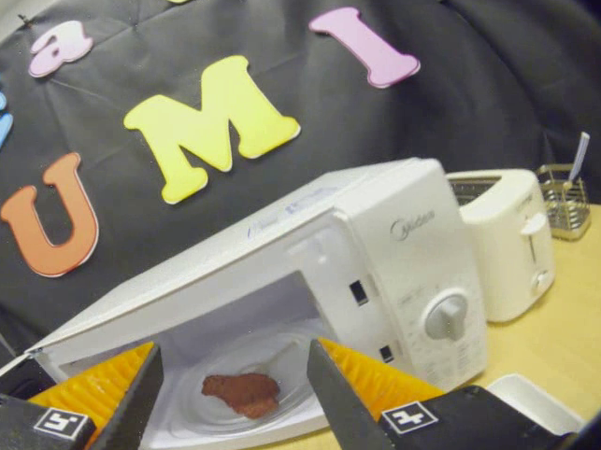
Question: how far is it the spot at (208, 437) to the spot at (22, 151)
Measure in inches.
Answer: Looks like 32.9 inches.

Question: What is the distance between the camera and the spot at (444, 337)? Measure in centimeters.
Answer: 21.0 centimeters from the camera.

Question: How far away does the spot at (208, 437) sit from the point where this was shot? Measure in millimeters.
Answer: 256 millimeters or so.

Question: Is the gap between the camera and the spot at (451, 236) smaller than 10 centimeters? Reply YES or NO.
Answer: NO

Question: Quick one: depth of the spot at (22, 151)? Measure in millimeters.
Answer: Its depth is about 505 millimeters.

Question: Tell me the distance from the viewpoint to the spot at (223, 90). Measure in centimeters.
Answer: Estimated at 63.6 centimeters.

